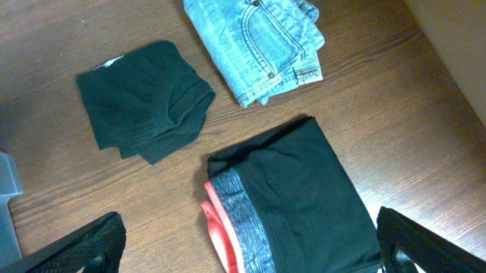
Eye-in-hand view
Would the teal garment @ <147, 95> have to shift to the right or to the left to be centred horizontally in the shot? Answer in JSON.
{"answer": "right"}
The black garment @ <304, 198>: which way does the teal garment @ <147, 95> have to move to get there, right or left? Answer in JSON.
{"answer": "right"}
Keeping the blue garment @ <262, 38> where it is, which way must the teal garment @ <147, 95> be moved to reach it, right or left? Answer in JSON.
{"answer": "right"}
Ignoring horizontal offset, is the teal garment @ <147, 95> down or up from the black garment @ <304, 198> in the frame? Answer in JSON.
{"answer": "up"}
Would the teal garment @ <147, 95> be narrow enough to fit between fingers spread 22 cm apart? Answer in JSON.
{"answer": true}
